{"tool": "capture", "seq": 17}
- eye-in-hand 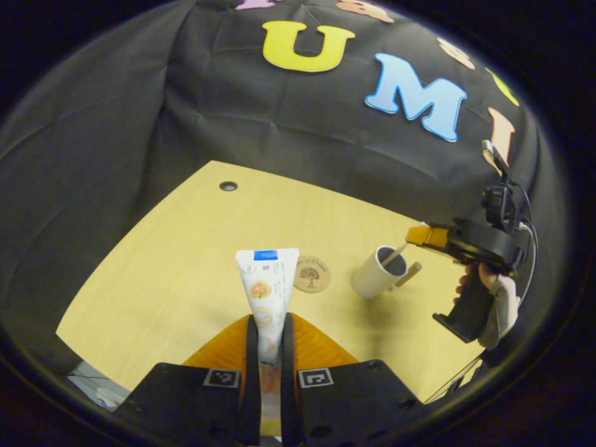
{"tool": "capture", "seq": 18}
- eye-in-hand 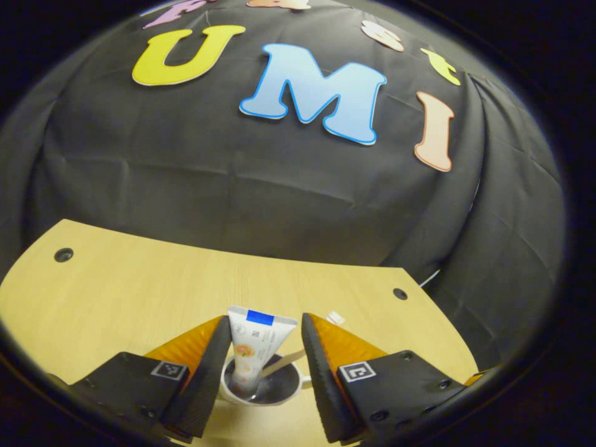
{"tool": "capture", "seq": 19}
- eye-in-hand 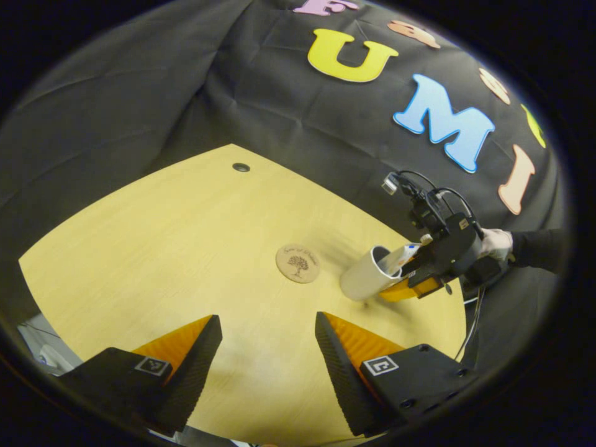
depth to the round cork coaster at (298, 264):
16.3 inches
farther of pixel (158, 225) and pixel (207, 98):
Pixel (207, 98)
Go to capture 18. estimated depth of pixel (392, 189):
23.8 inches
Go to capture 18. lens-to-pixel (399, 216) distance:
25.5 inches
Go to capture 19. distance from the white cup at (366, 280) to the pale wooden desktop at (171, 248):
14.8 inches
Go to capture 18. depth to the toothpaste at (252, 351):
4.8 inches
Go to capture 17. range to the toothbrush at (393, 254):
15.1 inches
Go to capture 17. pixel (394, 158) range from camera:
27.8 inches
